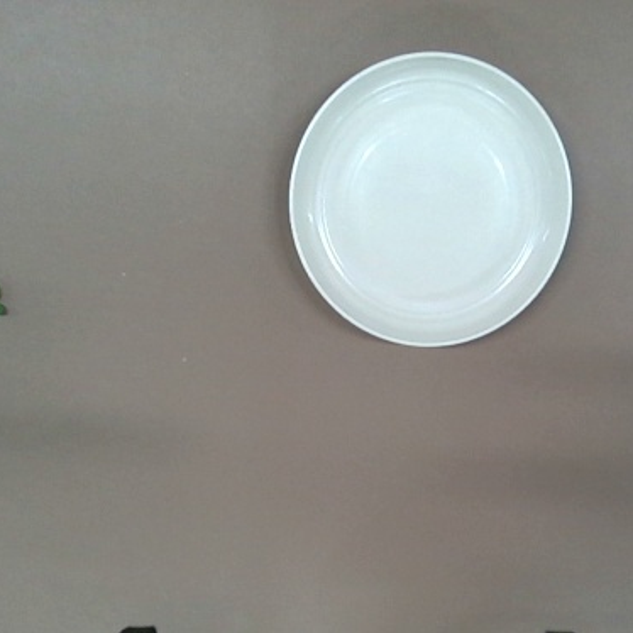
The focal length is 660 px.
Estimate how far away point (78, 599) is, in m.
0.589
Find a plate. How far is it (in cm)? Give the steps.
Pixel: (432, 185)
Opposite edges: (430, 53), (430, 346)
Size in pixels = 346 - 53 = 293 px
True size: about 20.1 cm
Depth = focal length * true size / size in pixels = 660 * 20.1 / 293 = 45.3 cm
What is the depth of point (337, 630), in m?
0.603
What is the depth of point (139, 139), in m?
0.463
